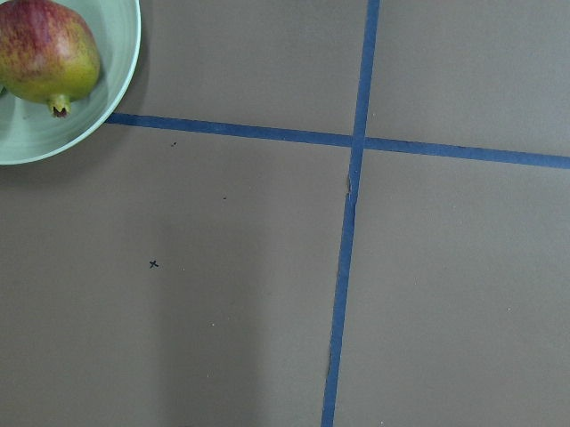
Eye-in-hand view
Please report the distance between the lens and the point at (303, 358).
36.1 cm
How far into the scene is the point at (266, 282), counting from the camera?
36.1 cm
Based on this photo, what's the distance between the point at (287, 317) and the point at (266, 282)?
3.5 cm
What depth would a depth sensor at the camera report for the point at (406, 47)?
35.5 cm
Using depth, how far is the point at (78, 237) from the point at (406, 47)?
33.1 cm
